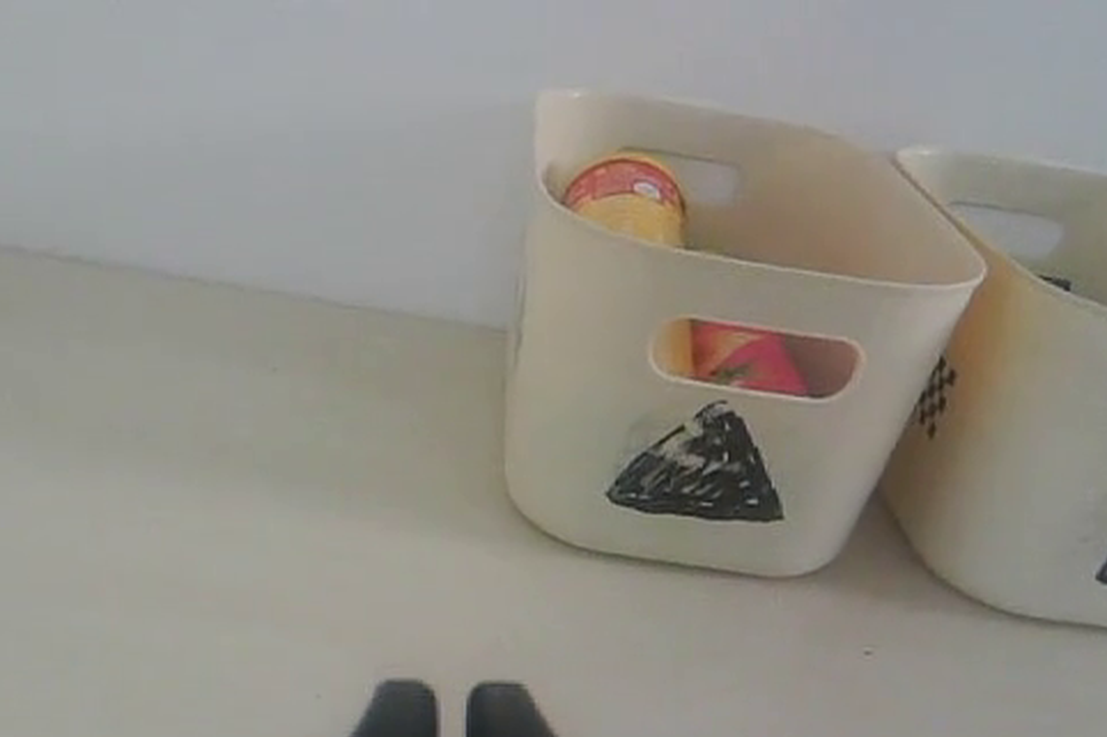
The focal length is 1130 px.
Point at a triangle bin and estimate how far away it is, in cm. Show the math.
Location: (589, 368)
Endpoints: (518, 311), (931, 371)
Size in pixels = √((931 - 518)² + (371 - 311)²) = 417 px
Actual size ≈ 16.5 cm
Depth = focal length · actual size / size in pixels = 1130 · 16.5 / 417 = 44.7 cm
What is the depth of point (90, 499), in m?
0.475
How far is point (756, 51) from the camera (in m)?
0.596
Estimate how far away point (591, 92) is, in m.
0.601
